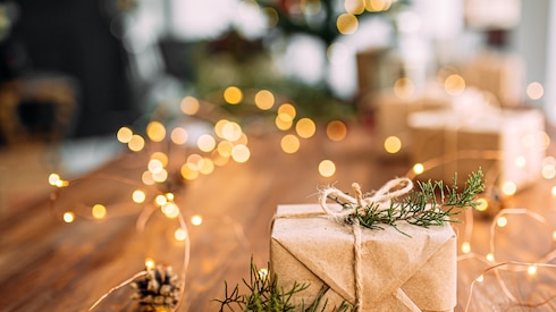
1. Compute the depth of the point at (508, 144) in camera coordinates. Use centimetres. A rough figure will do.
93 cm
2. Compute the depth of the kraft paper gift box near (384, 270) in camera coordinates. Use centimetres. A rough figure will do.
60 cm
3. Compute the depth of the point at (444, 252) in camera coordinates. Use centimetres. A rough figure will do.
60 cm
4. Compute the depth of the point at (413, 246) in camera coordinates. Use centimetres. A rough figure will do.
60 cm
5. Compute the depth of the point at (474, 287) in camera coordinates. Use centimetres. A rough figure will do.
71 cm
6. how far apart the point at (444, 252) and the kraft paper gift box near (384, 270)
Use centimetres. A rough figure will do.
4 cm
